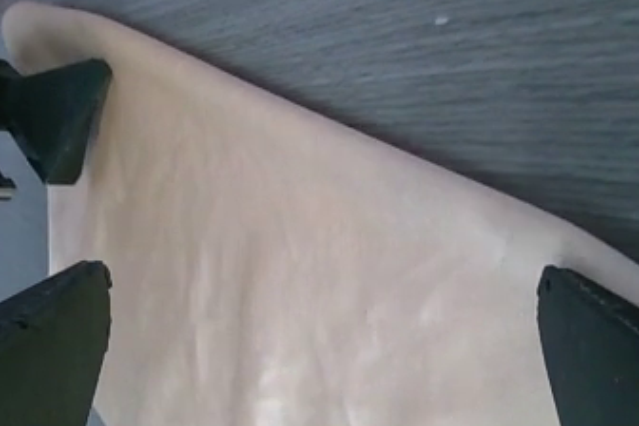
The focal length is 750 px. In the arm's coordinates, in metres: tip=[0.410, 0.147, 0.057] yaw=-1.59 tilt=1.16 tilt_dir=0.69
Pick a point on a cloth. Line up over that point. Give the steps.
Cloth: pixel (324, 400)
Spot straight below the gripper: (472, 262)
Error right in the picture ≈ -0.065 m
Error up in the picture ≈ -0.055 m
Picture right, in the arm's axes = (cos(yaw), sin(yaw)) = (cos(-1.59), sin(-1.59)) = (-0.019, -1.000)
Picture up, in the arm's axes = (-sin(yaw), cos(yaw)) = (1.000, -0.019)
Move = error right × picture right + error up × picture up = -0.065 × (-0.019, -1.000) + (-0.055) × (1.000, -0.019) = (-0.054, 0.066) m
Target = tip + move = (0.410, 0.147) + (-0.054, 0.066) = (0.356, 0.213) m
Length of the move = √((-0.054)² + 0.066²) = 0.085 m
Lined up to begin with (within 0.02 m)? 0.085 ≥ 0.02, so no
